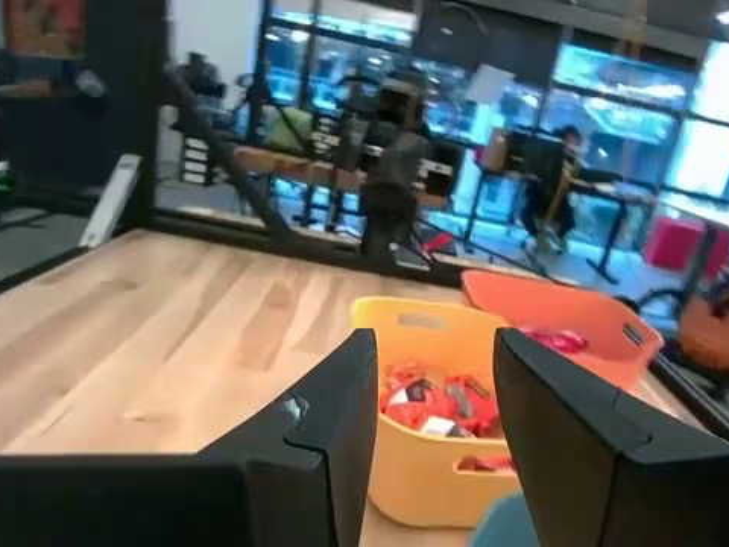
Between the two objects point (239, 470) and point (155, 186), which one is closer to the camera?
point (239, 470)

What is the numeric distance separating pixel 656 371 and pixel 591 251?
11.554ft

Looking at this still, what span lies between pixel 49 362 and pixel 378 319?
269 millimetres

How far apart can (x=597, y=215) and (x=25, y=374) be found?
13.003ft

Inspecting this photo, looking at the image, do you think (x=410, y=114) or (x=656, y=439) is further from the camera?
(x=410, y=114)

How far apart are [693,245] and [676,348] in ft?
4.416

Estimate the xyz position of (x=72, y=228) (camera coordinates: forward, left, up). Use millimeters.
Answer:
(721, 407, 63)

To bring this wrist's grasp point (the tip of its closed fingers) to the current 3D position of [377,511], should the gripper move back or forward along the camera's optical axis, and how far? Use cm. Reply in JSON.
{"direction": "forward", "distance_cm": 21.0}

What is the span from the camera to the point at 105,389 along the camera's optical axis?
0.390 meters

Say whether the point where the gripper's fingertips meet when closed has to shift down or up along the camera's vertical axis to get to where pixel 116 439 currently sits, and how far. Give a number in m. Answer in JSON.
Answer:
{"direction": "down", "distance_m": 0.093}

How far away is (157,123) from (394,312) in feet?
1.617

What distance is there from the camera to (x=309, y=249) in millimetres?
772

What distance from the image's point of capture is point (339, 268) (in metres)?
0.755

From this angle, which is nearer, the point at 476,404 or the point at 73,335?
the point at 476,404

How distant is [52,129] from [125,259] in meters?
0.321

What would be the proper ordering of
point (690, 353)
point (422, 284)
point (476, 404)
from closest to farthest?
point (476, 404) → point (422, 284) → point (690, 353)

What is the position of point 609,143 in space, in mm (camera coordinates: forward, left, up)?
(3708, -1913, 1013)

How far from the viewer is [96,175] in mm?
841

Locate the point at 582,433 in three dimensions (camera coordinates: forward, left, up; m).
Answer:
(0.066, -0.030, -0.022)

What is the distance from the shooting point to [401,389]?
0.379 m

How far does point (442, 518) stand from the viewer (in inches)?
11.94

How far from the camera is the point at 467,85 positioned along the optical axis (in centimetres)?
363.4

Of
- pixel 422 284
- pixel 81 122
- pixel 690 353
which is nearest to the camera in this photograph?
pixel 422 284

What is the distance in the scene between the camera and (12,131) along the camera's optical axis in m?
0.780

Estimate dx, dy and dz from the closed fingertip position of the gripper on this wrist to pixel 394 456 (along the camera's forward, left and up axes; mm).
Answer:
(179, 1, -88)

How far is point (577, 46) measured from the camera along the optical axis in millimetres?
3570

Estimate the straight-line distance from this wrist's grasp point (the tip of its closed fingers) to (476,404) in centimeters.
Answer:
33.0
